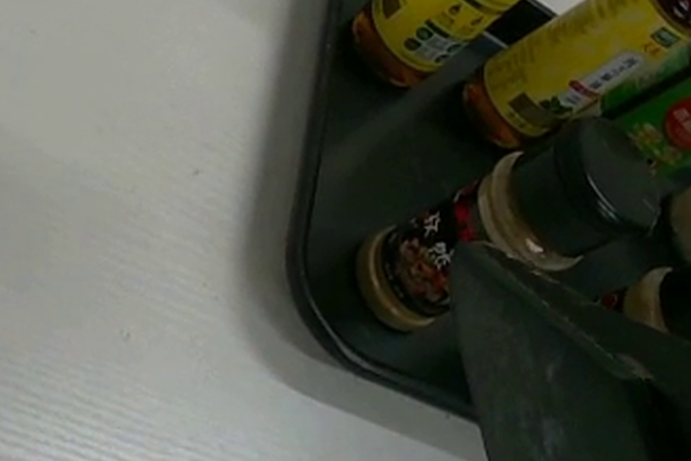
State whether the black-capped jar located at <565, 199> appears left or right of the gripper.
right
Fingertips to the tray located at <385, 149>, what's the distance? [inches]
9 inches
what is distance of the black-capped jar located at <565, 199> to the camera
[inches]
10 inches
